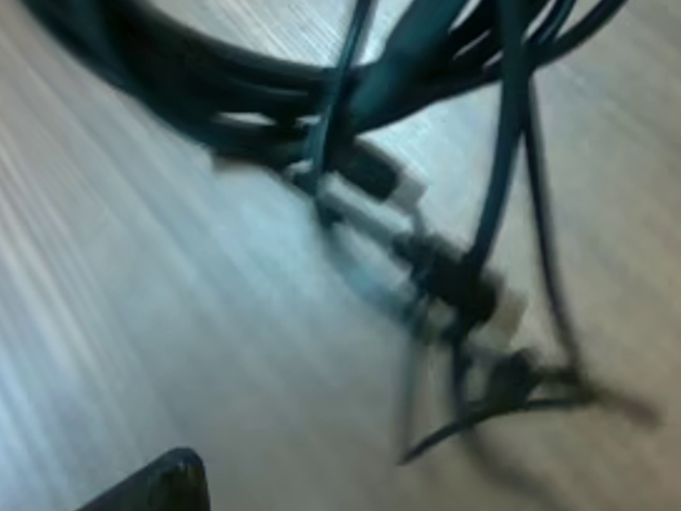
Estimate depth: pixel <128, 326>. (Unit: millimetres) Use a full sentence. The range from the camera to pixel <128, 326> is 369 millimetres.
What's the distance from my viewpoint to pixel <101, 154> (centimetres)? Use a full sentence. Along the camera's viewing axis, pixel <101, 154> is 40.8 centimetres out.
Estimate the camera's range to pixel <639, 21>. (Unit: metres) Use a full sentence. Relative to the camera, pixel <639, 21> sits at a depth of 0.361 metres.
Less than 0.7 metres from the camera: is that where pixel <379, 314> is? Yep.
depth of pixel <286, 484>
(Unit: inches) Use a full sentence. Pixel <286, 484> lies at roughly 12.8 inches from the camera.
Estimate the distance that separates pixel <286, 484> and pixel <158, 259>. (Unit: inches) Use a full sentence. From pixel <286, 484> to pixel <158, 259> it is 4.6 inches.
